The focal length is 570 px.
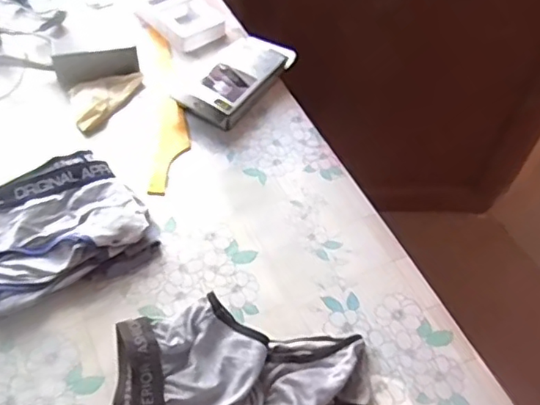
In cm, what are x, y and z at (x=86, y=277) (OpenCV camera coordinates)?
(-22.2, 9.1, 68.4)

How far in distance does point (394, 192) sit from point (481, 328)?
505 mm

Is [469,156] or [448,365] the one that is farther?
[469,156]

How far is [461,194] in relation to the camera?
72.76 inches

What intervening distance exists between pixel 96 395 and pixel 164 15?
0.66m

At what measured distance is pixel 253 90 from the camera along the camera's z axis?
2.925 feet

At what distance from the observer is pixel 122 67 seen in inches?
36.53

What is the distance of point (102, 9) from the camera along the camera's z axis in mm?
1068

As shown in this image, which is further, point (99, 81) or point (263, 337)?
point (99, 81)

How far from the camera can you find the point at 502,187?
1.85 meters

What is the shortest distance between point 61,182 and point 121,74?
27.0 cm

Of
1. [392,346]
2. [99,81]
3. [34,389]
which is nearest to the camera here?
[34,389]

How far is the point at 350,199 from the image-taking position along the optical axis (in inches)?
31.66

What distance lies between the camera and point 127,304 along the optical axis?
2.210 feet

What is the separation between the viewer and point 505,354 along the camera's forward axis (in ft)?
5.85

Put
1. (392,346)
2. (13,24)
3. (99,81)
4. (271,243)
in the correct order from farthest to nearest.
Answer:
(13,24), (99,81), (271,243), (392,346)

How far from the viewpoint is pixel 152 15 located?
1009 mm

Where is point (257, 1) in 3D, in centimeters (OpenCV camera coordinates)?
(-2.9, -44.5, 128.3)

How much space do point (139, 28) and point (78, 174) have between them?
1.321ft

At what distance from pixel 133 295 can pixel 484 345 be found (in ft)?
4.68

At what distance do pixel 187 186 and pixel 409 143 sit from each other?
1012 mm

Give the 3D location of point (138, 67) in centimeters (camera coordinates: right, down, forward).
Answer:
(-21.7, -22.1, 94.2)
